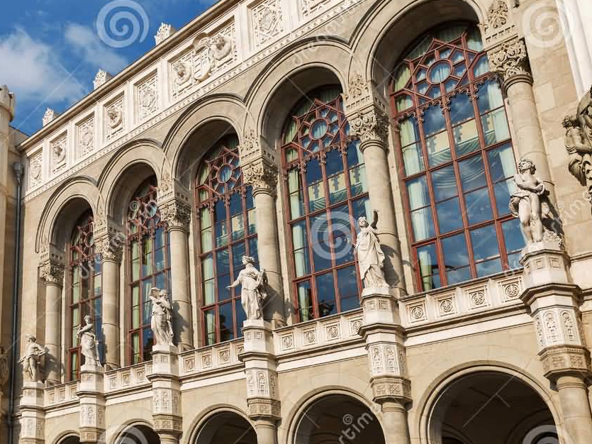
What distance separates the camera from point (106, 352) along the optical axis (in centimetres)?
2391

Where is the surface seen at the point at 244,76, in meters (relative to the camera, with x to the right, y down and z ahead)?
(-1.57, -4.38, 22.61)

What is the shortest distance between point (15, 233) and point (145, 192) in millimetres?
6740

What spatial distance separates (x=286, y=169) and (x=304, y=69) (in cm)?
288

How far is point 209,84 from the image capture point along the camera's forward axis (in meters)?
23.6

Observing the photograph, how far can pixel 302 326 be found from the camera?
61.3 ft

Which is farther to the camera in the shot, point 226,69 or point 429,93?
point 226,69

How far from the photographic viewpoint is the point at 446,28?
19.7 meters

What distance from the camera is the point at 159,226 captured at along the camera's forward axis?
81.2ft

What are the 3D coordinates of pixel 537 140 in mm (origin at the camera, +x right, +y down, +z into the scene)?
(5187, -1745, 16359)

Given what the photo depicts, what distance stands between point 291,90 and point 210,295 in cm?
654

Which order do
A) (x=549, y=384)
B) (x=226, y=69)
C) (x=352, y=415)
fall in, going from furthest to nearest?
1. (x=226, y=69)
2. (x=352, y=415)
3. (x=549, y=384)

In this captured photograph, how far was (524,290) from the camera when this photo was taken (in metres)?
15.1

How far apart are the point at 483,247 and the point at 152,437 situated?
12109 mm

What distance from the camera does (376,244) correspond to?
17.7 metres

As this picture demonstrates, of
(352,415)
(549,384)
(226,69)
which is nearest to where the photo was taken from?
(549,384)

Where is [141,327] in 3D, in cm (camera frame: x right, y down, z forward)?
(-503, 343, 2401)

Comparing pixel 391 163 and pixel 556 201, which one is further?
pixel 391 163

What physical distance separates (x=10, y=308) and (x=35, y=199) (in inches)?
170

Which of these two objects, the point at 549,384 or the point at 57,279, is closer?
the point at 549,384

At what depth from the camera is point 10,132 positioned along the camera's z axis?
30210mm

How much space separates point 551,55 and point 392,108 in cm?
452

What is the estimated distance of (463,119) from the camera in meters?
18.6
